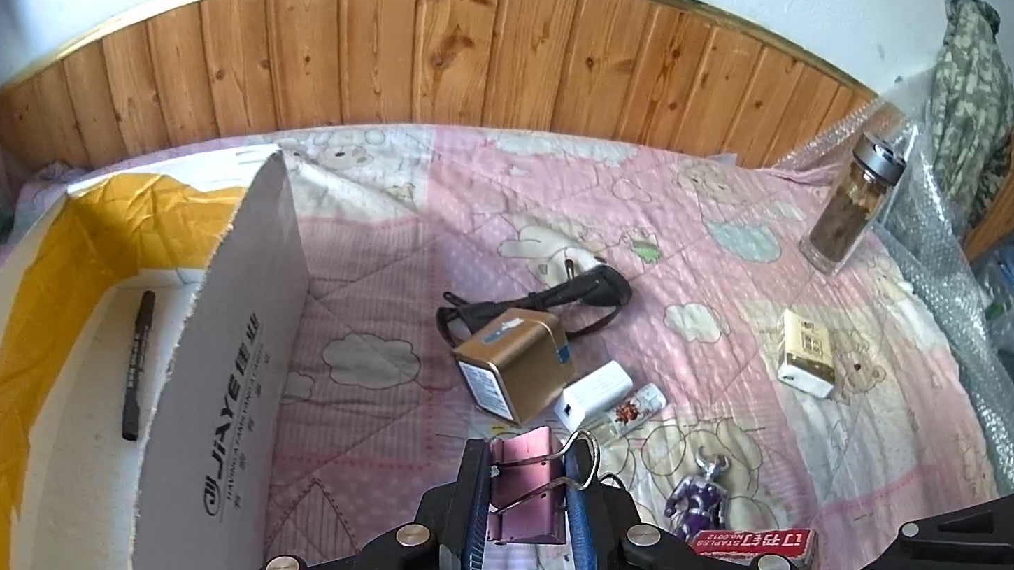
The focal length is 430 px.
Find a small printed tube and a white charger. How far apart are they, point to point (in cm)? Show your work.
Small printed tube: pixel (635, 408), depth ~ 26.8 cm
White charger: pixel (595, 395), depth ~ 25.0 cm
Difference in the image plane ~ 3.1 cm
Depth difference = 26.8 - 25.0 = 1.8 cm
Total distance = sqrt(difference in the image plane**2 + depth difference**2) = sqrt(3.1**2 + 1.8**2) = 3.6 cm
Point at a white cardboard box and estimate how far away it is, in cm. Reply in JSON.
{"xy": [207, 367], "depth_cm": 14.1}
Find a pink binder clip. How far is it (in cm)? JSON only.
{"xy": [525, 494], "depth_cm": 11.3}
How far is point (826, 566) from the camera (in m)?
0.215
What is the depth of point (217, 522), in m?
0.136
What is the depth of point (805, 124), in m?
0.518
